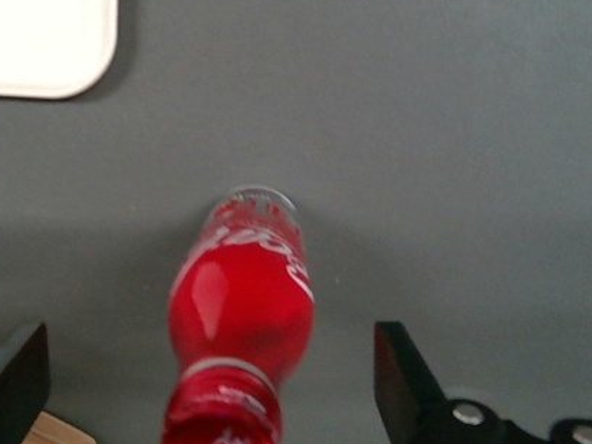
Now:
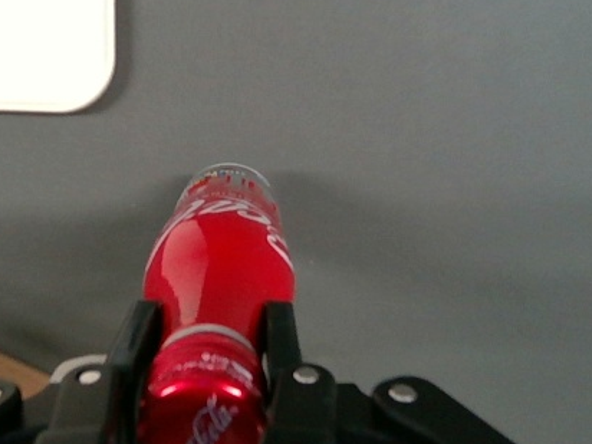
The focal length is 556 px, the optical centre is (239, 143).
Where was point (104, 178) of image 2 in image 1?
[100, 177]
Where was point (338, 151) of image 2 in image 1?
[372, 151]
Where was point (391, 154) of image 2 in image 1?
[434, 156]
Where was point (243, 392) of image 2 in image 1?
moved
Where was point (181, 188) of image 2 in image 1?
[189, 191]
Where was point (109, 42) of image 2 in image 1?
[111, 19]
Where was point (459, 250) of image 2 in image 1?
[512, 271]
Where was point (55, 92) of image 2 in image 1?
[46, 76]
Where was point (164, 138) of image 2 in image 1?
[170, 132]
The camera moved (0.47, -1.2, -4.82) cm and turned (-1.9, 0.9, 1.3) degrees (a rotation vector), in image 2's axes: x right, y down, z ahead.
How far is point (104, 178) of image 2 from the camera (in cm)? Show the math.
In image 1: (100, 177)
Lens distortion: small
Corrected for the turn = (100, 177) rotated by (1.9, -0.9, -1.3) degrees = (92, 162)
Parallax in y = 162 - 178 = -16 px
Pixels from centre = 162 - 143 = 19 px
Depth = (focal length · move down - pixels from centre · move ahead) / parallax = (556 · (-1.2) - 19 · (-4.82)) / (-16) = (-667.2 - (-91.58)) / (-16) = -575.62 / (-16) = 36.0 cm
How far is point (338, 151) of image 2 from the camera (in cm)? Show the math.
In image 1: (372, 151)
Lens distortion: small
Corrected for the turn = (372, 151) rotated by (1.9, -0.9, -1.3) degrees = (363, 130)
Parallax in x = 363 - 338 = 25 px
Pixels from centre = 363 - 239 = 124 px
Depth = (focal length · move right - pixels from centre · move ahead) / parallax = (556 · 0.47 - 124 · (-4.82)) / 25 = (261.32 - (-597.68)) / 25 = 859 / 25 = 34.4 cm
